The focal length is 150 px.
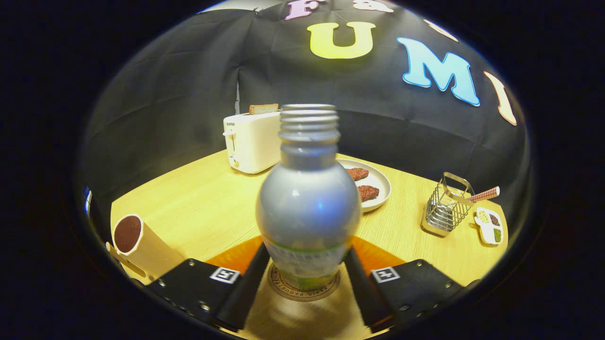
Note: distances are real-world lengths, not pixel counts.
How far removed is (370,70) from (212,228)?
0.687m

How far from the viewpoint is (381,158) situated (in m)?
0.514

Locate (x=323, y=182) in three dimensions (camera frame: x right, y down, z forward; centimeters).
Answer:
(0.8, 0.3, 7.3)

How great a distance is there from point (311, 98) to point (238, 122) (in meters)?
0.386

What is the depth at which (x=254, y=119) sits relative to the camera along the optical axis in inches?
13.07

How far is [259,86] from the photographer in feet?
2.352

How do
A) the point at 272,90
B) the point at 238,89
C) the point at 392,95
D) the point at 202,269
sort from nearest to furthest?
the point at 202,269 → the point at 392,95 → the point at 272,90 → the point at 238,89

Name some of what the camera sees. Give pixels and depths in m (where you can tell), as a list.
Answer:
- plate (378, 182): 0.317 m
- wire basket (444, 208)
- cup (134, 243)
- juice bottle (308, 208): 0.068 m
- white toaster (253, 140): 0.357 m
- small seasoning dish (489, 225)

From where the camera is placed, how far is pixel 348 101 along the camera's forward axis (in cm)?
49.9

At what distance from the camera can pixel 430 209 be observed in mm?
205

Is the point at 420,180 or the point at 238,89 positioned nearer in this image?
the point at 420,180

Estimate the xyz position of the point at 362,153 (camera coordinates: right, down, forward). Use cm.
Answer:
(21.3, -9.7, 55.3)

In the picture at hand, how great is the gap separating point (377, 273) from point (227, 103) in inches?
45.13

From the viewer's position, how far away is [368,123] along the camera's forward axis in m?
0.492

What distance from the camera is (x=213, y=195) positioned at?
0.321m

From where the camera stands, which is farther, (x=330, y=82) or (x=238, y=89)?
(x=238, y=89)

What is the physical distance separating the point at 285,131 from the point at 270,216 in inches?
1.92

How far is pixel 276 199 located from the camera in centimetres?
7.2
